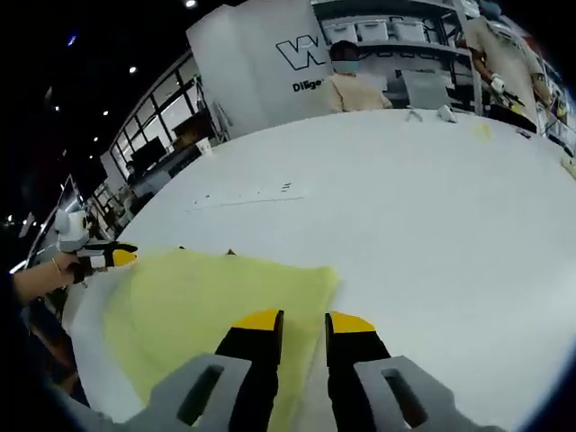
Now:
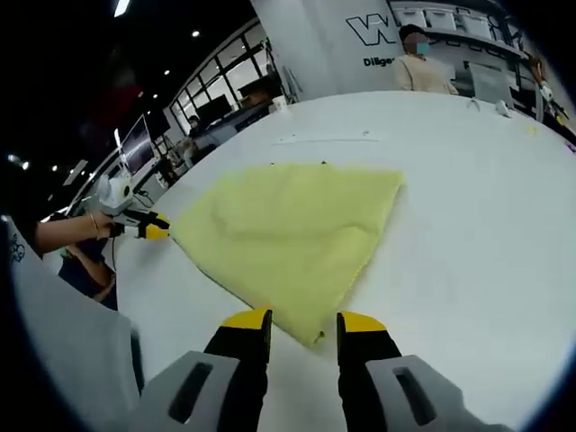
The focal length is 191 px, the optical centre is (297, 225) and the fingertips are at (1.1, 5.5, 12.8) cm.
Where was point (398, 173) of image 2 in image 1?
[328, 266]
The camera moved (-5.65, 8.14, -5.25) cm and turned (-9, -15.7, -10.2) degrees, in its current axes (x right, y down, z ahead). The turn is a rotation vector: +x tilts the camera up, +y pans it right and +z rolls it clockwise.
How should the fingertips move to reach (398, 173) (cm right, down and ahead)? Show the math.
Same point in image 1: (328, 266)
Lens distortion: too large to triangulate
Depth ≈ 20.3 cm
Right of the camera ≈ 12.2 cm
Down from the camera ≈ -6.4 cm
From the fingertips = (right, down, depth) − fingertips = (12.2, -6.4, 20.3) − (1.1, 5.5, 12.8) = (11.1, -11.9, 7.5) cm
Between the fingers? no
